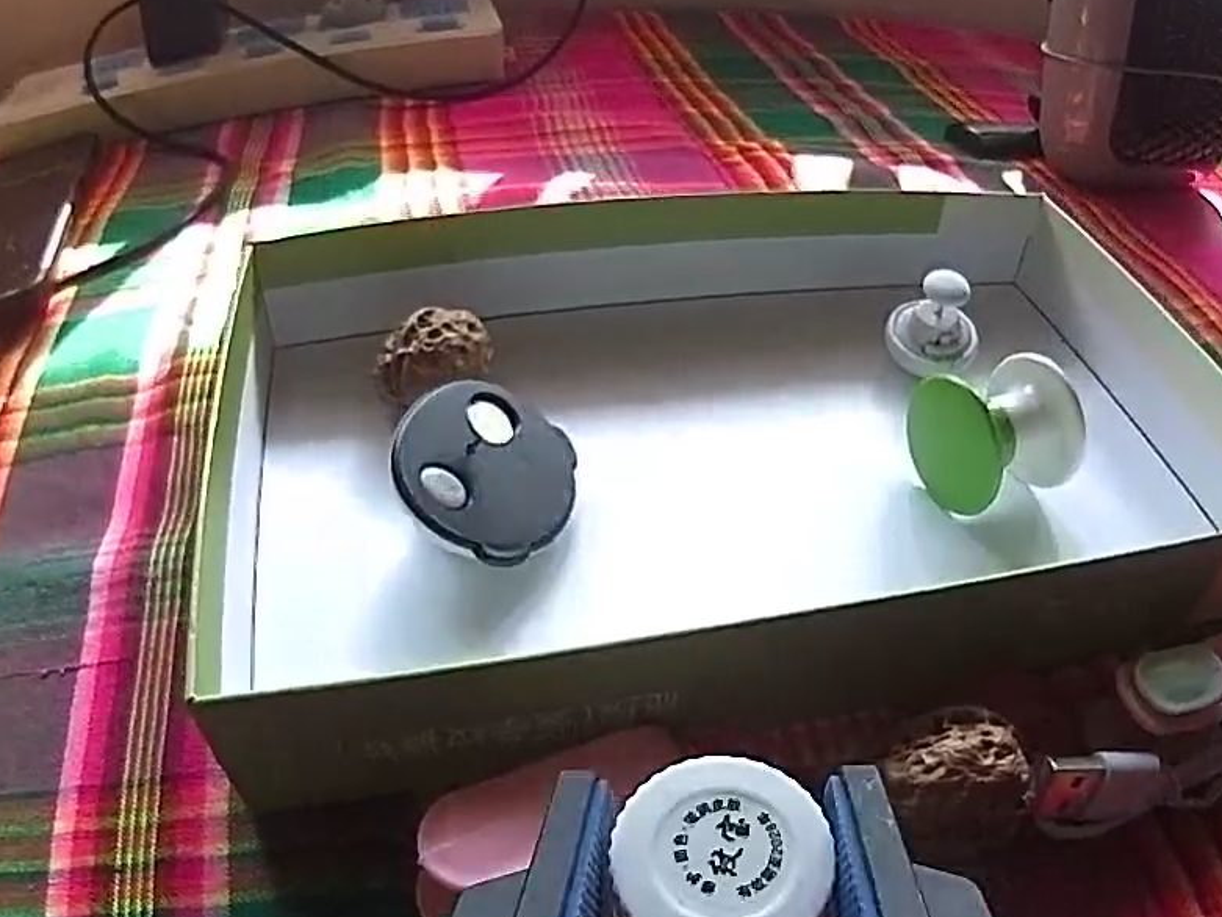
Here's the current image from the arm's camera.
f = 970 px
- Would the black round gadget go between two walls 0.023 m apart? True or false?
- False.
- i need the depth for the black round gadget
Give it in metres. No need to be exact.
- 0.20 m.
